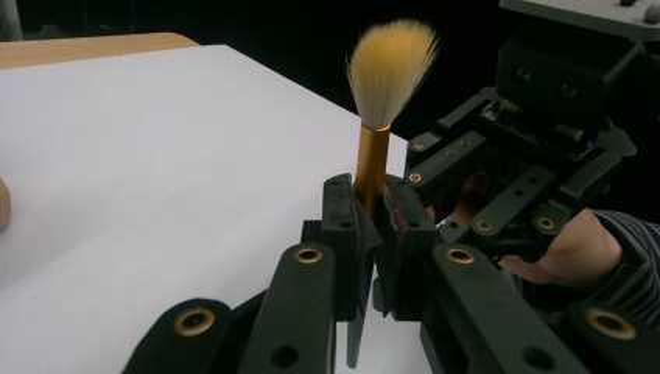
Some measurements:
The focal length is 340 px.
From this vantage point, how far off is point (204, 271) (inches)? 9.0 in, roughly.
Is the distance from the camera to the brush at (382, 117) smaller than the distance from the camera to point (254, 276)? yes
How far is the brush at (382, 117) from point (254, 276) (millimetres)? It comes to 183 mm.
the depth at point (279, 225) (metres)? 0.288 m or so.
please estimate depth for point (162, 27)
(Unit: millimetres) Somewhere near 1180 mm.
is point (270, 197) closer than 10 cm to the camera no
